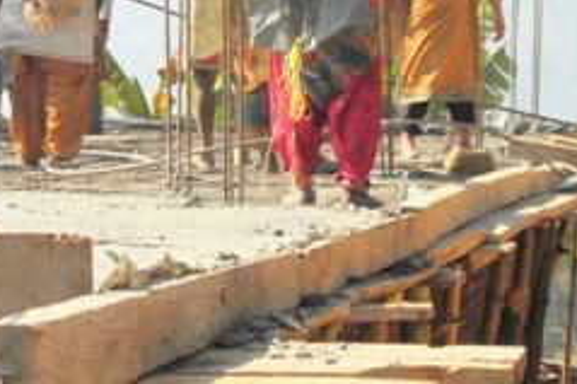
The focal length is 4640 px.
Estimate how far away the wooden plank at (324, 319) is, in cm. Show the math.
Edges: (303, 325), (351, 307)
Real span ≈ 10.4 cm
Apparent span = √((351 − 303)² + (325 − 307)²) = 51 px
Distance from the camera = focal length × real span / apparent span = 4640 × 10.4 / 51 = 946.2 cm
